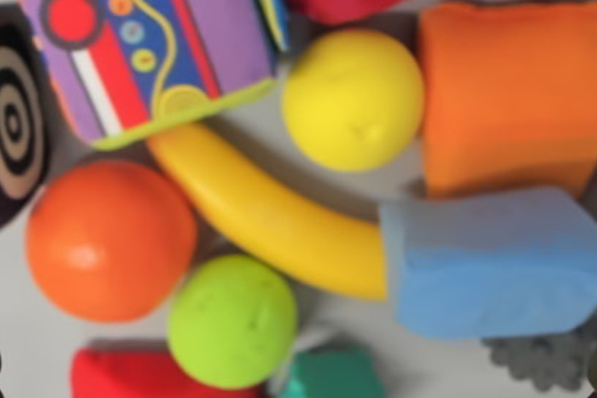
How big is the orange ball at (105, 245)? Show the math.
Real size ≈ 6.6 cm
Opposite edges: (63, 309), (154, 172)
Apparent size = √((154 − 63)² + (309 − 172)²) = 164 px
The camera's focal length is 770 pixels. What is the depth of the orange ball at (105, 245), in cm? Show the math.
Distance = focal length × real size / apparent size = 770 × 6.6 / 164 = 31.0 cm
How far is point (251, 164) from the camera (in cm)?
34.4
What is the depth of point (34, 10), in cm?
26.5
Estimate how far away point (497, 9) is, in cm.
33.1
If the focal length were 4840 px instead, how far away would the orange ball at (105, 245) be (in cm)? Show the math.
Distance = focal length × real size / apparent size = 4840 × 6.6 / 164 = 194.8 cm
